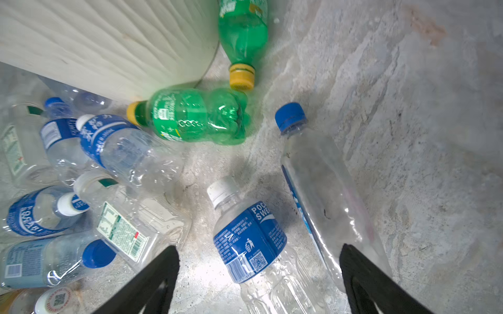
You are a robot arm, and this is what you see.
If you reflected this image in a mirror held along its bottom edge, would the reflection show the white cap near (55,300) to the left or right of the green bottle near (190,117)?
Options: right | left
left
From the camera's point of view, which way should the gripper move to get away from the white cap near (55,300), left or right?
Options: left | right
right
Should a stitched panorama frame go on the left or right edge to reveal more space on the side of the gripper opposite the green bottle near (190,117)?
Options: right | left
right
